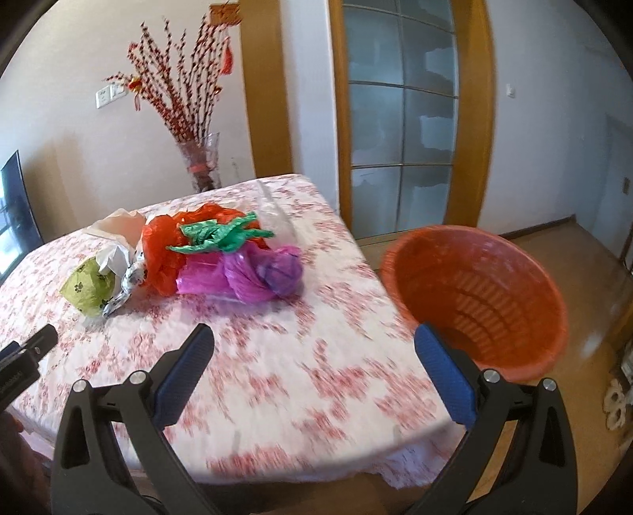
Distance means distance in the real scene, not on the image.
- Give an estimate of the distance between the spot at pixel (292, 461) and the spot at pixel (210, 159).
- Approx. 0.719 metres.
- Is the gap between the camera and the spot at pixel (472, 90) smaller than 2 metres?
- Yes.
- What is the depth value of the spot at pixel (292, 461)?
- Approx. 0.116 metres.
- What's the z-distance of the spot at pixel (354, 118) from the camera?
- Approx. 1.186 metres.
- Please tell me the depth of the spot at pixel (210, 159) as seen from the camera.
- Approx. 0.621 metres.
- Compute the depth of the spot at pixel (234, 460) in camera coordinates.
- Approx. 0.114 metres.
